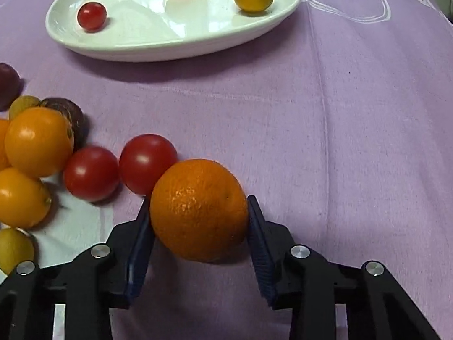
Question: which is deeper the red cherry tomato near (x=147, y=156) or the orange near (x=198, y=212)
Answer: the red cherry tomato

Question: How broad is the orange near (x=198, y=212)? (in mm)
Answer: 40 mm

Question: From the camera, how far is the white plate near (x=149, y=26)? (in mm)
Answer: 218 mm

